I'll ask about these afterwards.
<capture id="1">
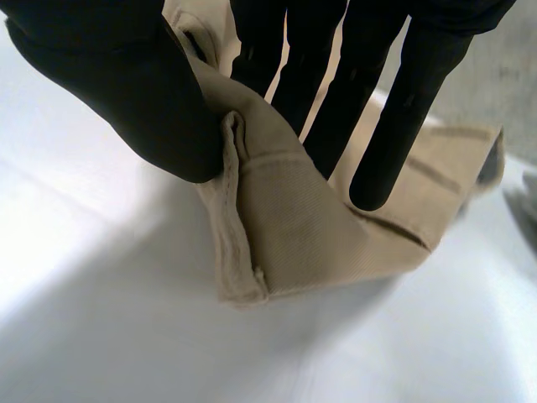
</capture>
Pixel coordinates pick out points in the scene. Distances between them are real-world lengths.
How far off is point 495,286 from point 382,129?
Around 192 mm, point to point.
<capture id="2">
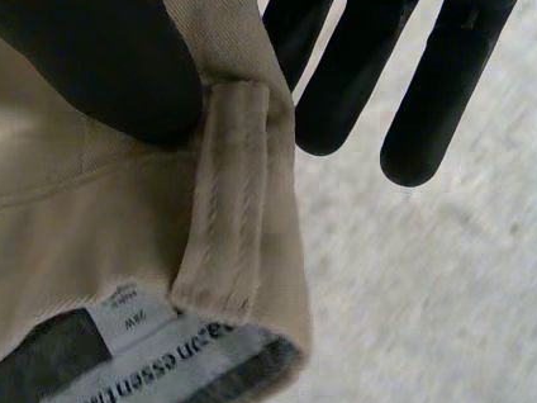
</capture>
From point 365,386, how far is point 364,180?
approx 276 mm
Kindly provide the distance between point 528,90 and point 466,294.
They're about 291 mm apart.
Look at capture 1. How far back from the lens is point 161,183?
Its depth is about 172 mm.
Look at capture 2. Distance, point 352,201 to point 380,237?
Approximately 61 mm.
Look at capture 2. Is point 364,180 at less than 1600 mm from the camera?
Yes
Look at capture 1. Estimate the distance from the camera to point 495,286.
Around 238 mm.
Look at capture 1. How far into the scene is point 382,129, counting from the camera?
121 mm, roughly.
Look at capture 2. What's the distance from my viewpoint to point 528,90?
683 mm or so.
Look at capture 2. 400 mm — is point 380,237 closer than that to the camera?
No
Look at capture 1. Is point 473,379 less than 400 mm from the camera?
Yes
